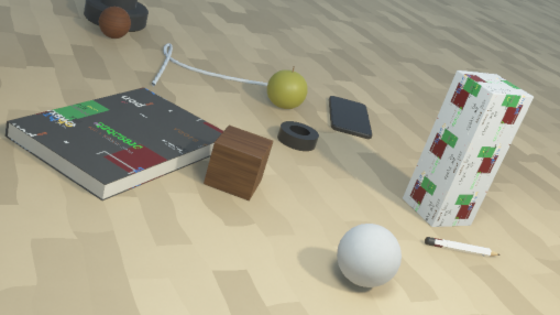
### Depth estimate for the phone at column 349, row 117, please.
about 45.5 in

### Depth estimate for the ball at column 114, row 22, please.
about 46.1 in

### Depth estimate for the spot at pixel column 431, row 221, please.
about 35.6 in

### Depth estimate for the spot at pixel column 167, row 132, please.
about 34.8 in

